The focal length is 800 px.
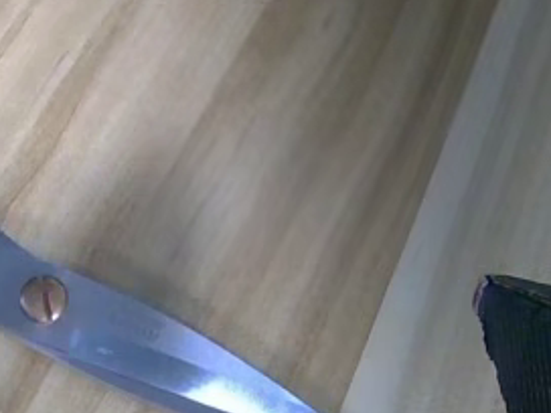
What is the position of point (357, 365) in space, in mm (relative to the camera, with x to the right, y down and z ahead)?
(18, 36, 182)

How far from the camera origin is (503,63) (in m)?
0.238

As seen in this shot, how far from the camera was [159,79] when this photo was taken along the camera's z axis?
0.647 ft

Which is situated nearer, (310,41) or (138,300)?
(138,300)

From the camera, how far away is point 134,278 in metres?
0.173

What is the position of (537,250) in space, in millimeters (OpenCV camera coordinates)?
(65, 11, 215)

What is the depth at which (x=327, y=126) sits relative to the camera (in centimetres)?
20.9

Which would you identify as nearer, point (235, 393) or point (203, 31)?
point (235, 393)

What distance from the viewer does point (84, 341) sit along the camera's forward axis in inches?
6.07

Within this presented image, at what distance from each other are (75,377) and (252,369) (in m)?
0.036

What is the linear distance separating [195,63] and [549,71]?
103 millimetres

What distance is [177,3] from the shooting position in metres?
0.210

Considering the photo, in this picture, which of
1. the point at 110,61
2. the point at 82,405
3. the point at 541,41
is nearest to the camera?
the point at 82,405

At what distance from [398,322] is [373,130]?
52 millimetres

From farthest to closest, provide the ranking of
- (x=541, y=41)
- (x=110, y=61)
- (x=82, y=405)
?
1. (x=541, y=41)
2. (x=110, y=61)
3. (x=82, y=405)

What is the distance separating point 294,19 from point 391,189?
0.175 feet

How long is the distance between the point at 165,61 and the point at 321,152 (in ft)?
0.148

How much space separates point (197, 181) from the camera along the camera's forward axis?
189mm

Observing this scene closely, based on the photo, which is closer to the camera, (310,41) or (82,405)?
(82,405)

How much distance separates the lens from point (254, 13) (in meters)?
0.216

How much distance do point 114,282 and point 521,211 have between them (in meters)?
0.108

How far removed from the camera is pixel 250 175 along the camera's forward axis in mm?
195

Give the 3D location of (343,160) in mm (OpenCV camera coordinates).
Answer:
(16, -11, 206)
